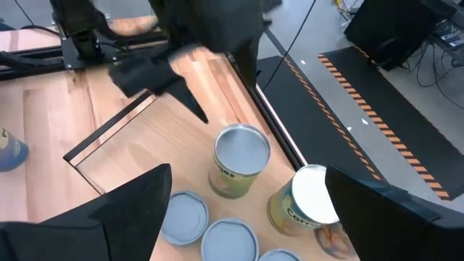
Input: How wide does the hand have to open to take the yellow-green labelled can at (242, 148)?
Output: 0.060 m.
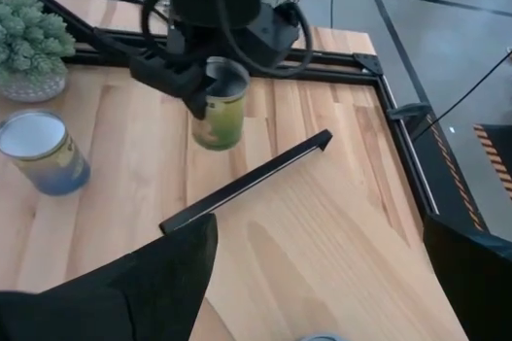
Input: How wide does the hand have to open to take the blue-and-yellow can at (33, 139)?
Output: 0.071 m.
